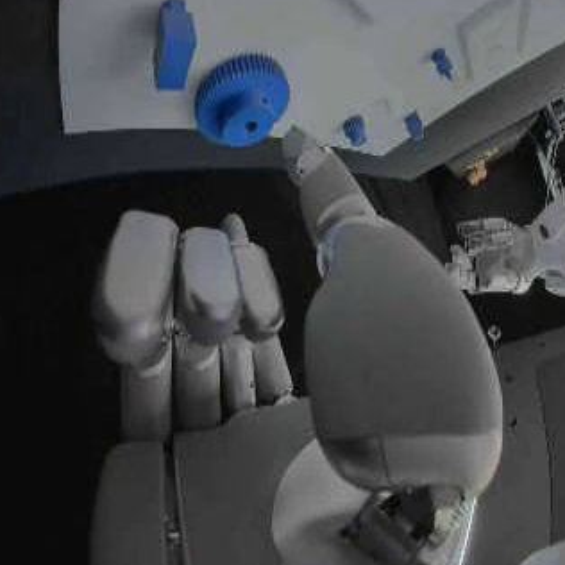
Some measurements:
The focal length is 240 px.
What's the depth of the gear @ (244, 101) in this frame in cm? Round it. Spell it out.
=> Twelve centimetres.
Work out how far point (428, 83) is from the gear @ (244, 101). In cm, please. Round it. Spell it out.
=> Nineteen centimetres.
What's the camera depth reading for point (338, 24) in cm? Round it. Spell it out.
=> Ten centimetres.
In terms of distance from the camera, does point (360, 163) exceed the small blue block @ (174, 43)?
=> Yes.
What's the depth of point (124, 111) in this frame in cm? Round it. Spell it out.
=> Eleven centimetres.
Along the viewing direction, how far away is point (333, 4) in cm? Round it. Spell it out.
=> Nine centimetres.
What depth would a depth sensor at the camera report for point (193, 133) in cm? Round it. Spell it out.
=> Sixteen centimetres.
